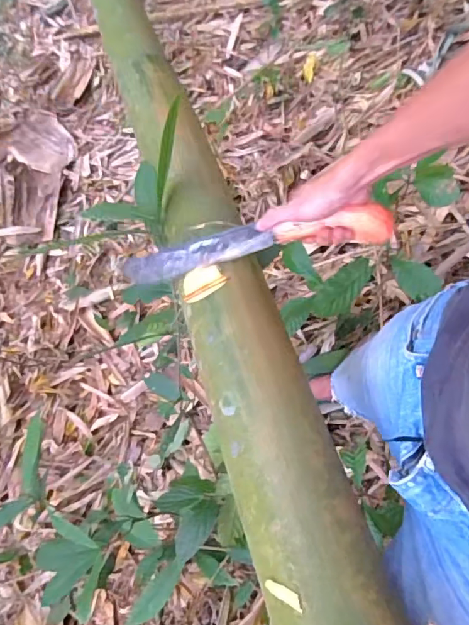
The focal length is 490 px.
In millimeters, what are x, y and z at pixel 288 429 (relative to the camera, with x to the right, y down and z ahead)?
(61, 132, 557)

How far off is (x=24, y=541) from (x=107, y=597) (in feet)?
0.995

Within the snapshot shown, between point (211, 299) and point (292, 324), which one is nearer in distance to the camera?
point (211, 299)

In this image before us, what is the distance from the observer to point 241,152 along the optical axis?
6.606 ft

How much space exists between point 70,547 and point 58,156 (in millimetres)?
2057

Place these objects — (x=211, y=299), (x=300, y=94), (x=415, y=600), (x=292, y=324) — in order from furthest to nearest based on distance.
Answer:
(x=300, y=94)
(x=292, y=324)
(x=211, y=299)
(x=415, y=600)

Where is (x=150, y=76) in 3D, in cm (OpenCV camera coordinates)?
(-18.0, -50.6, 105.8)

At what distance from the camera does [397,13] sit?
2.009 m

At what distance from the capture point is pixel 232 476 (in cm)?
57.2

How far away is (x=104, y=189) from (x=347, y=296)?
161.3cm

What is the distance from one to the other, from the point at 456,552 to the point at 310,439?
0.585 feet

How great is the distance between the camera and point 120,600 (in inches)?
54.52

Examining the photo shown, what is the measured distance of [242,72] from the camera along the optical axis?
90.19 inches

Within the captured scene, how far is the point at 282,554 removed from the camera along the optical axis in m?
0.490

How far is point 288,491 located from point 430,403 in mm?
174

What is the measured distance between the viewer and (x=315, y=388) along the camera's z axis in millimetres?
1331

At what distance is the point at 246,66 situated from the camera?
7.546ft

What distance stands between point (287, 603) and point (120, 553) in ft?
3.851

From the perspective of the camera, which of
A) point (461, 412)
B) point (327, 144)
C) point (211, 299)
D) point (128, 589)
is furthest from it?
point (327, 144)

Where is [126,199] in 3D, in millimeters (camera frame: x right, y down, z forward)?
(-481, -501, 2191)

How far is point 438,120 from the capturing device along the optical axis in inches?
18.50

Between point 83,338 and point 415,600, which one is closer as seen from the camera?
point 415,600

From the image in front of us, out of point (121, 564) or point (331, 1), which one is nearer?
point (121, 564)
